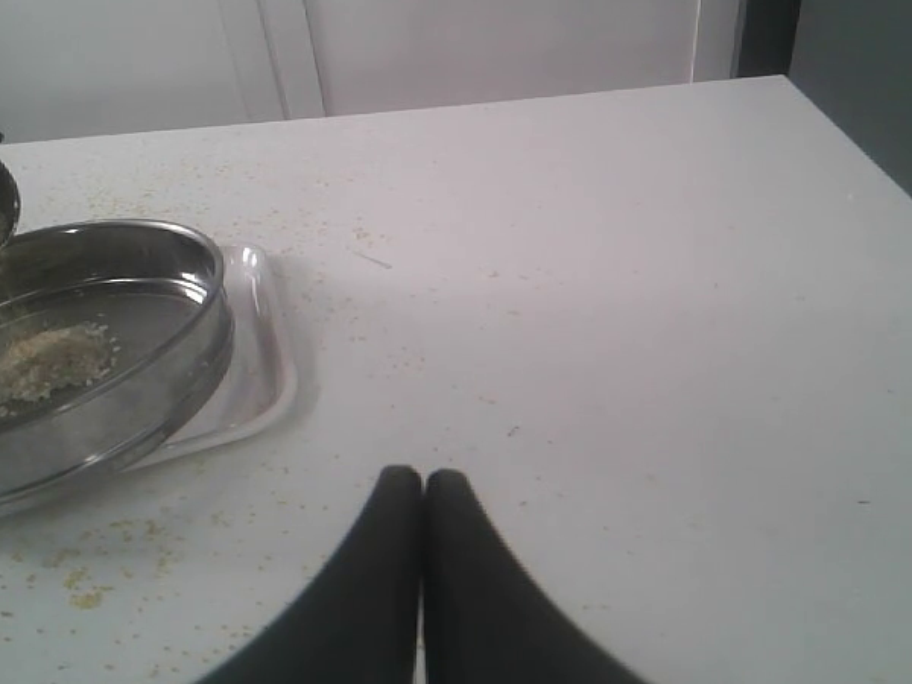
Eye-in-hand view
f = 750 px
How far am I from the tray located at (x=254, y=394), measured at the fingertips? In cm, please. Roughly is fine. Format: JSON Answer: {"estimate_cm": 29}
